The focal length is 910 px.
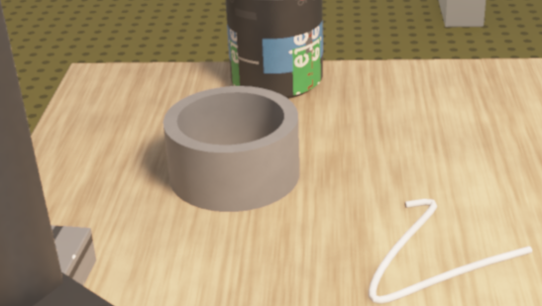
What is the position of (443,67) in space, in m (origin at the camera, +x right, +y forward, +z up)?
(0.151, 0.799, 0.075)

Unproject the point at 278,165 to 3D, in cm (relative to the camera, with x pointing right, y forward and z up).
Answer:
(0.5, 62.0, -0.9)

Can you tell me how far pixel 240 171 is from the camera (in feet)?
1.992

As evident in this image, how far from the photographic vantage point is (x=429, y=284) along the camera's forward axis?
1.795 feet

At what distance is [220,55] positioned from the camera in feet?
9.459

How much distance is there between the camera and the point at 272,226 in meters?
0.608

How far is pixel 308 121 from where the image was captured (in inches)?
28.64

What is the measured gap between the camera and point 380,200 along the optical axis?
629mm

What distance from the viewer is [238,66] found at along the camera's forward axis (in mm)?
754

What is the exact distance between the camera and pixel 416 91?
2.504ft

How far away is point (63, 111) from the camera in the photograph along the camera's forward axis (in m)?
0.758

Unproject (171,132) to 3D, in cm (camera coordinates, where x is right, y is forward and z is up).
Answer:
(-6.8, 62.4, 1.4)
